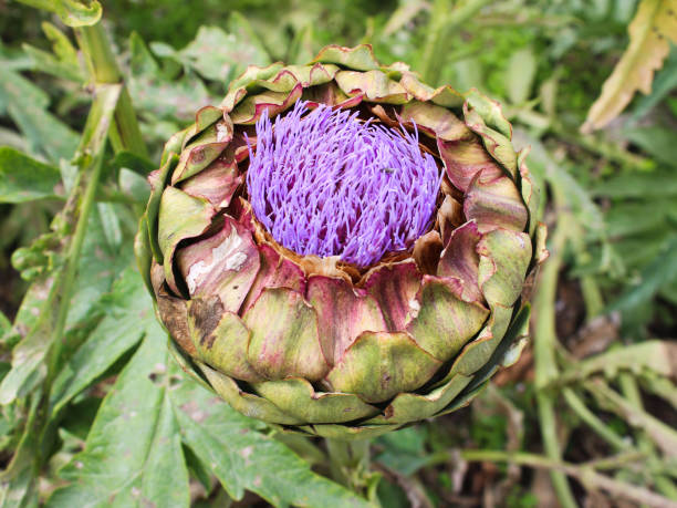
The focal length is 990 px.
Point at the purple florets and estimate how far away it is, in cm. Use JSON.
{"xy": [340, 184], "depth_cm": 26.1}
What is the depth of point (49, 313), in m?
0.267
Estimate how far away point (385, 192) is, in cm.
25.2
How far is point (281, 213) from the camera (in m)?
0.250
